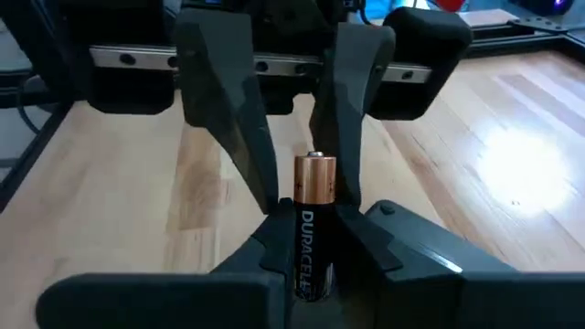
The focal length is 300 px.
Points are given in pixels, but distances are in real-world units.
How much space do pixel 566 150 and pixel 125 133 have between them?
1.594 ft

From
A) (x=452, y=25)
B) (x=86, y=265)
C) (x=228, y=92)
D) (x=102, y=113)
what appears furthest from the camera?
(x=102, y=113)

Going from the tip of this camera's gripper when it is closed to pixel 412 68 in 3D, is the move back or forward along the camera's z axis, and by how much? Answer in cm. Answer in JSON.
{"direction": "forward", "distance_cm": 5.2}

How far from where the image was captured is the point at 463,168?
0.29m

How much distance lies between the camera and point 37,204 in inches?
11.00

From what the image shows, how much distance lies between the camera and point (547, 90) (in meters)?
0.39

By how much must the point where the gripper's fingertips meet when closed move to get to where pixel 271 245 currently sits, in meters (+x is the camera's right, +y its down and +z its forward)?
(-0.015, 0.001, -0.039)

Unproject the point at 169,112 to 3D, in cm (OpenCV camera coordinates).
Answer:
(-15.5, -6.6, 38.0)

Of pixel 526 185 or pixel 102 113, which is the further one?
pixel 102 113

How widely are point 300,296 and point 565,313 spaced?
7.2cm

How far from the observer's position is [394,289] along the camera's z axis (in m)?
0.05

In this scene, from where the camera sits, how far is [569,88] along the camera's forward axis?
0.39m

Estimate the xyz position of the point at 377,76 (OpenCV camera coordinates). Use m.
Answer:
(0.041, -0.042, 0.142)

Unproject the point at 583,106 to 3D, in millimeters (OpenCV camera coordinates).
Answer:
(355, -70, 358)

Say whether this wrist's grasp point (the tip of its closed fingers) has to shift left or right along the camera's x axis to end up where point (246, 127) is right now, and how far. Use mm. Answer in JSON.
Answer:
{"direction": "left", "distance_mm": 26}

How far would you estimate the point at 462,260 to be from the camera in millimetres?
207

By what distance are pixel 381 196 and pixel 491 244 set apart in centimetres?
9.2

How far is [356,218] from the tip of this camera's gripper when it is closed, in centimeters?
2.4

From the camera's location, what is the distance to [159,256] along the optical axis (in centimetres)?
23.6

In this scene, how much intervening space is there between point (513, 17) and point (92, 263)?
28.95 inches

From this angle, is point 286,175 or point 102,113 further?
point 102,113

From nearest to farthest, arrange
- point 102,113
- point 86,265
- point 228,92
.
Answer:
point 228,92 → point 86,265 → point 102,113

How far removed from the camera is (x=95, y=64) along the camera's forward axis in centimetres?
13.7

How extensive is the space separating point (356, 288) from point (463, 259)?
0.574 feet

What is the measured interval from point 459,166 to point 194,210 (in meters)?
0.26

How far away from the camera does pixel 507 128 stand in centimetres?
33.5
